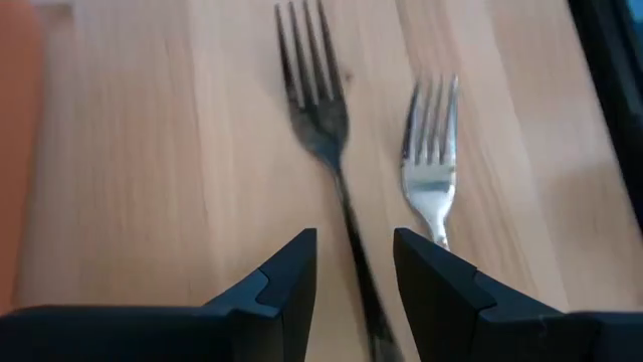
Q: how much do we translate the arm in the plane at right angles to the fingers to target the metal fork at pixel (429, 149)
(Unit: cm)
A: 3.5 cm right, then 2.1 cm up
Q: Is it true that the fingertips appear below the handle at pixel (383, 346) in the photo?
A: no
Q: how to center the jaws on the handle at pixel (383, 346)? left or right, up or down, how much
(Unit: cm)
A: 1.2 cm right, then 4.5 cm down
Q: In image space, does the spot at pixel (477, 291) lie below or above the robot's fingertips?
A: below
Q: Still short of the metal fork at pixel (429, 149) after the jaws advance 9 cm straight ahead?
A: no
